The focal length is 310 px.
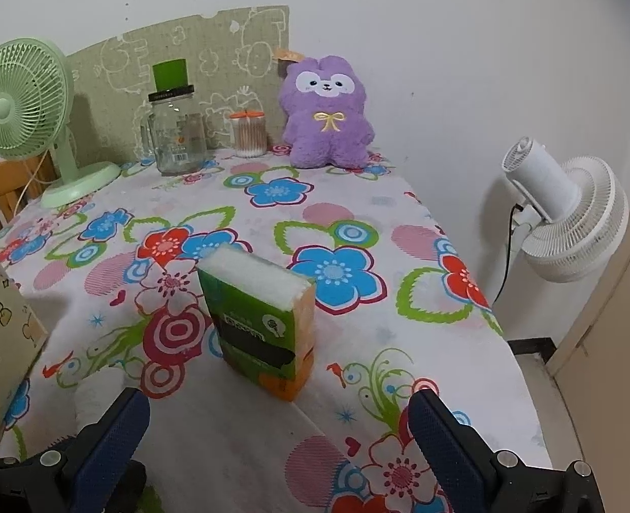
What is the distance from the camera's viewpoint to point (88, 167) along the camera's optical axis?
1.616 feet

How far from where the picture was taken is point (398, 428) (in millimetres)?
140

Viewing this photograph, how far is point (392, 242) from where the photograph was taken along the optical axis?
28.7 centimetres

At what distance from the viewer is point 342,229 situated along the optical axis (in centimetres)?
30.2

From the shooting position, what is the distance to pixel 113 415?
0.072 meters

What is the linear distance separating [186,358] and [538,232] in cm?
62.6

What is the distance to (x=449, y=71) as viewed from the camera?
0.496 meters

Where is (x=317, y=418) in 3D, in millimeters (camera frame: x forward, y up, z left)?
(145, -82, -3)

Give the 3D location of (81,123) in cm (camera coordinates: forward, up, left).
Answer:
(48.6, 31.0, 47.5)

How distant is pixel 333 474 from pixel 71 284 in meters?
0.273

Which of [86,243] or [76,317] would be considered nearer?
[76,317]

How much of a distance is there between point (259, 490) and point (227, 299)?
0.090 meters

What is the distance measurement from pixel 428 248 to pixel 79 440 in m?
0.288

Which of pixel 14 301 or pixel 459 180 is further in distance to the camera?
pixel 459 180

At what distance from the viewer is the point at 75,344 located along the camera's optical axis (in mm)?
171

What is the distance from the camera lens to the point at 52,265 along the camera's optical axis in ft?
0.833

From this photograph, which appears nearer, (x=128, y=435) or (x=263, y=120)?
(x=128, y=435)

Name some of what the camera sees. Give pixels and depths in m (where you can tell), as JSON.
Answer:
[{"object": "cloth roll", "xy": [97, 391], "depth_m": 0.127}, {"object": "white fan", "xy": [569, 218]}, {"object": "purple plush toy", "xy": [328, 117], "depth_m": 0.425}]
